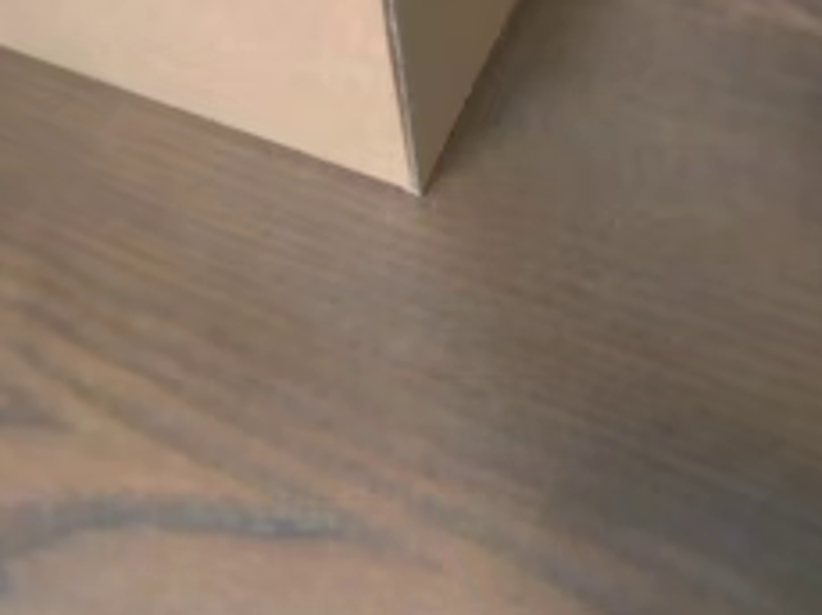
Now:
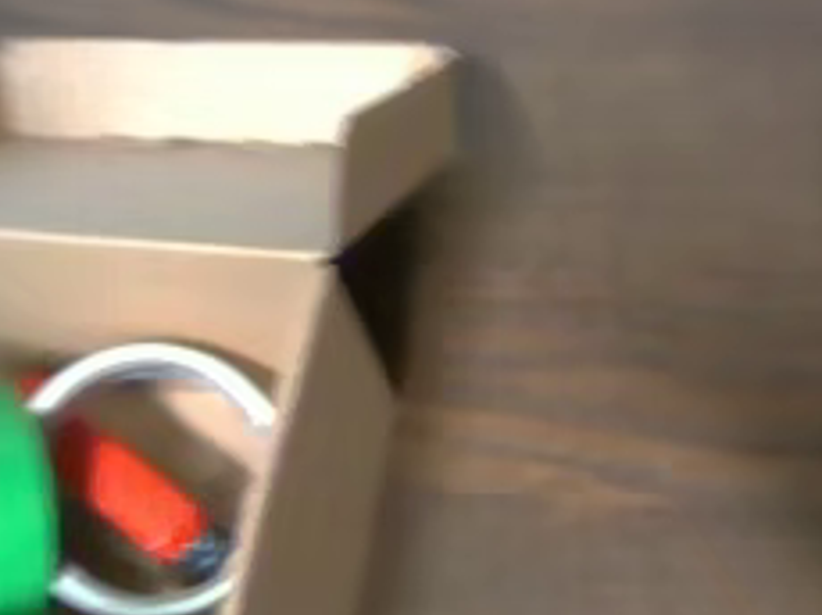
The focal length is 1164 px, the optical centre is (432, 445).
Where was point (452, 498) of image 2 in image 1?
out of view
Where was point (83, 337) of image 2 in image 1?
out of view
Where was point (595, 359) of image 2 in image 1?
out of view
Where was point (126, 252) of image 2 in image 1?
out of view
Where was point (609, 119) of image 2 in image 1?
out of view
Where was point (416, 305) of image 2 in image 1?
out of view
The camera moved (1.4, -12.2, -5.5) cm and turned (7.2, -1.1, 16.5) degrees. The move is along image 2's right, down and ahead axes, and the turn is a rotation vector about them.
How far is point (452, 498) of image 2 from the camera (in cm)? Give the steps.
In image 1: out of view, so can't triangulate
Estimated depth: about 40.3 cm
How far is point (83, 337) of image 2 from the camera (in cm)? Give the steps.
In image 1: out of view, so can't triangulate
Estimated depth: about 40.2 cm
